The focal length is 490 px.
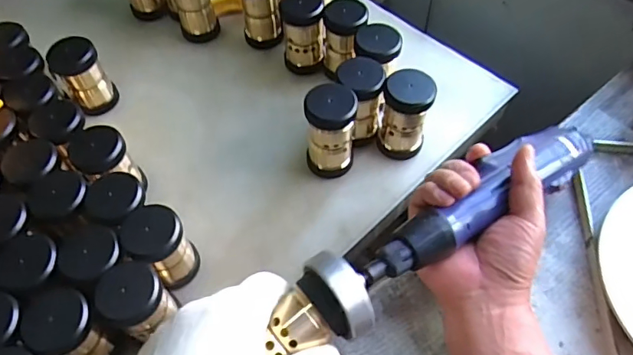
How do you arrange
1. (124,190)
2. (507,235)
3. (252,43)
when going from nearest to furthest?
(507,235)
(124,190)
(252,43)

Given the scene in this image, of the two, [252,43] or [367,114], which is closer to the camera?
[367,114]

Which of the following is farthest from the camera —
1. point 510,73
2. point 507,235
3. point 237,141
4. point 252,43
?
point 510,73

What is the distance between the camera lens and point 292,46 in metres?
0.53

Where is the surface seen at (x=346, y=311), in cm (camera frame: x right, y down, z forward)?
(1.9, 8.5, 31.2)

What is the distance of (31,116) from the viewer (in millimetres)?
445

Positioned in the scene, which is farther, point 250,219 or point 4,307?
point 250,219

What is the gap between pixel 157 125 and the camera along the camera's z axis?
0.53m

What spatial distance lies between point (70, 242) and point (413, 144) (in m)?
0.31

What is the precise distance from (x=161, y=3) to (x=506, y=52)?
458 millimetres

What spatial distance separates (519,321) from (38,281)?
344 mm

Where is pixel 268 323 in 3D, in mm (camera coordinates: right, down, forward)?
(-31, 94, 316)

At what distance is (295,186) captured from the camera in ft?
1.58

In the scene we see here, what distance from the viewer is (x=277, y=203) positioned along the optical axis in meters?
0.47

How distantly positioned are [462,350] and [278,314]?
0.14 m

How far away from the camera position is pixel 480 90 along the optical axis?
54.5 centimetres

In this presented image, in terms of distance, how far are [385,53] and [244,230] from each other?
210mm

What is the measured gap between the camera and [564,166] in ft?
1.34

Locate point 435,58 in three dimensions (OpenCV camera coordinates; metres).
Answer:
(0.140, -0.140, 0.579)

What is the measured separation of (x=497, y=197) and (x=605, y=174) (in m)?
0.17

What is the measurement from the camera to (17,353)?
328mm

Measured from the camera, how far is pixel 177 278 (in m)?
0.42

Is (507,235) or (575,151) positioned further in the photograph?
(575,151)
